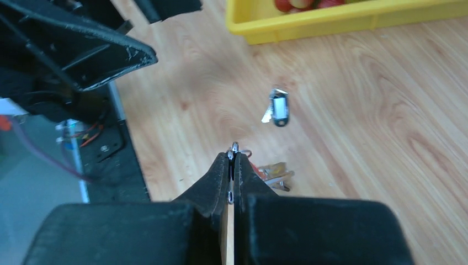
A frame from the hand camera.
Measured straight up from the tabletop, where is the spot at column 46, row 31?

about 0.228 metres

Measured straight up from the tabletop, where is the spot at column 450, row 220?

about 0.000 metres

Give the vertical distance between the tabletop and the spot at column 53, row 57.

about 0.218 metres

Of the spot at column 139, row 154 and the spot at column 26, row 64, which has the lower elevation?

the spot at column 139, row 154

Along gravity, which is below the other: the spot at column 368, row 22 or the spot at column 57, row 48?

the spot at column 368, row 22

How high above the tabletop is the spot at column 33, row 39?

about 0.232 metres

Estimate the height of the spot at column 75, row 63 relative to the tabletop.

about 0.208 metres

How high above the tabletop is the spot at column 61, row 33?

about 0.224 metres

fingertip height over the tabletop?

about 0.187 metres

